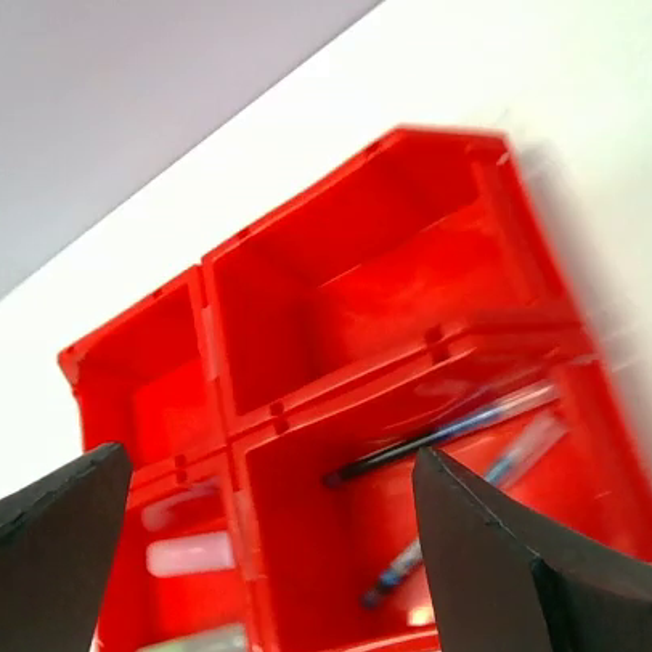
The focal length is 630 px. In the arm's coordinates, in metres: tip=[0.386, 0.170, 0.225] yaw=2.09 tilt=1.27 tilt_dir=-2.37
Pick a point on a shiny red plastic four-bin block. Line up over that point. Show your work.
Shiny red plastic four-bin block: at (400, 289)
Going straight down, the gripper lands at: (547, 525)
Gap right in the image ≈ -0.069 m
Gap up in the image ≈ 0.143 m
Image right, in the arm's axes = (cos(yaw), sin(yaw)) = (cos(2.09), sin(2.09)) = (-0.496, 0.868)
Image up, in the arm's axes = (-sin(yaw), cos(yaw)) = (-0.868, -0.496)
Move = gap right × image right + gap up × image up = -0.069 × (-0.496, 0.868) + 0.143 × (-0.868, -0.496) = (-0.090, -0.131) m
Goal = tip + move = (0.386, 0.170) + (-0.090, -0.131) = (0.296, 0.039) m
Distance to move = √((-0.090)² + (-0.131)²) = 0.159 m
Already lined up (within 0.02 m)? 0.159 ≥ 0.02, so no
